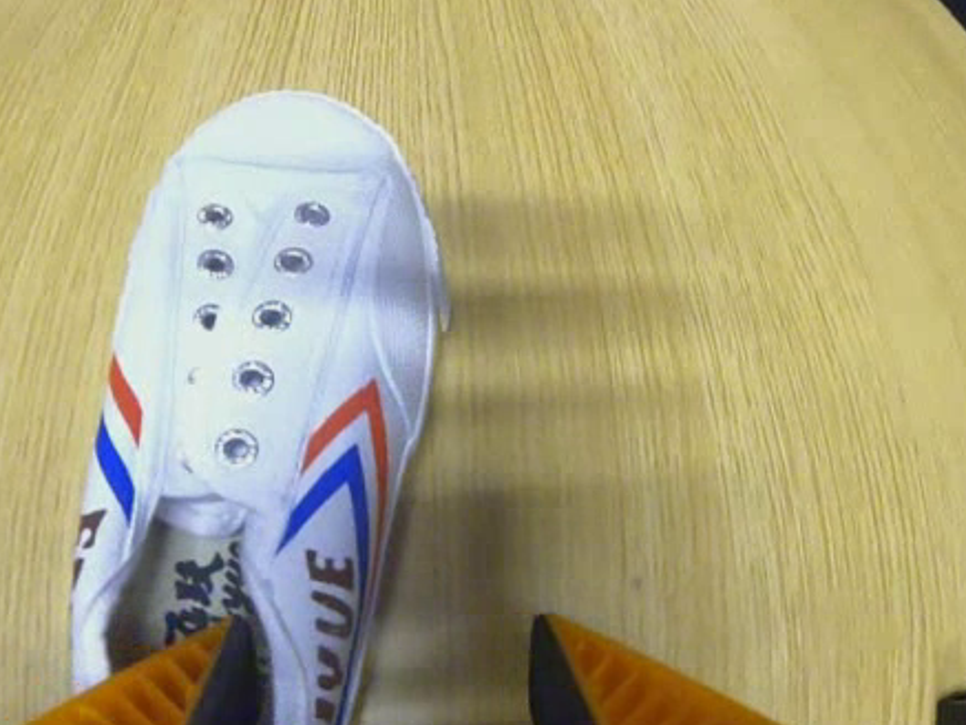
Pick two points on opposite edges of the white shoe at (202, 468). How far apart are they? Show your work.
Real size ~ 6.8 cm
Edges: (96, 444), (389, 512)
Size in the image = sqrt((389 - 96)**2 + (512 - 444)**2) = 301 px
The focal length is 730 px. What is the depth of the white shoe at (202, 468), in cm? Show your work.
Depth = focal length * real size / size in the image = 730 * 6.8 / 301 = 16.5 cm
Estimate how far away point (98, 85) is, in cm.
27.9
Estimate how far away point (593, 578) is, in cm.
19.0
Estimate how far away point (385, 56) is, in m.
0.29
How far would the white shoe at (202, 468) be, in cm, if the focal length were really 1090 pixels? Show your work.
Depth = focal length * real size / size in the image = 1090 * 6.8 / 301 = 24.6 cm
